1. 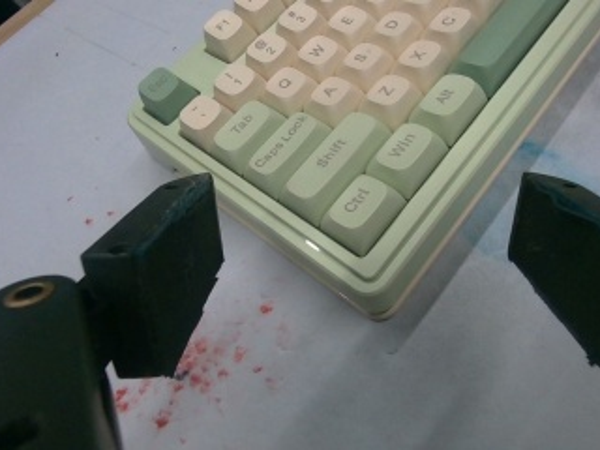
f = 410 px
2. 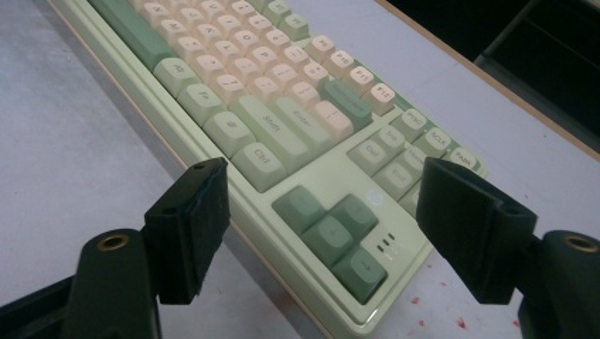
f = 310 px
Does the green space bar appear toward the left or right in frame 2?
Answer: left
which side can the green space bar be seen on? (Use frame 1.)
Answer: right
